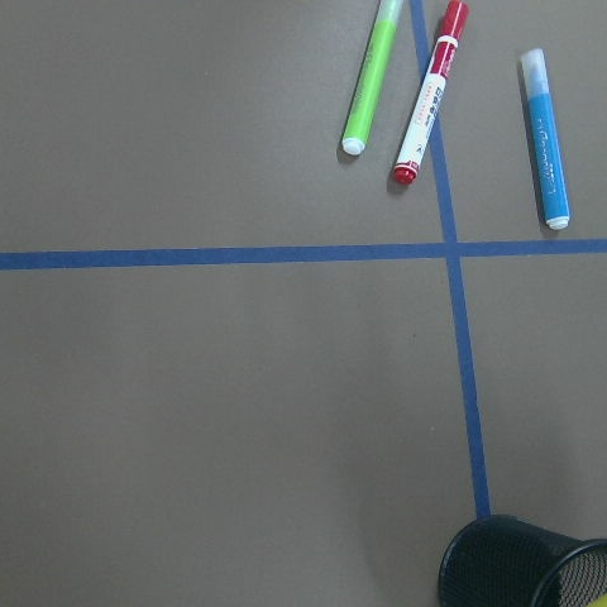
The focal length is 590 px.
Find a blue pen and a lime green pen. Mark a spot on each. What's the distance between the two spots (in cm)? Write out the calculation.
Blue pen: at (540, 104), depth ≈ 41.9 cm
Lime green pen: at (377, 56), depth ≈ 39.8 cm
Offset across the image ≈ 12.2 cm
Depth offset = 41.9 − 39.8 = 2.1 cm
Total distance = √(offset across the image² + depth offset²) = √(12.2² + 2.1²) = 12.4 cm
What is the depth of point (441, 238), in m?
0.397
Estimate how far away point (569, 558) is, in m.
0.290
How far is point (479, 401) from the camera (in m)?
0.382
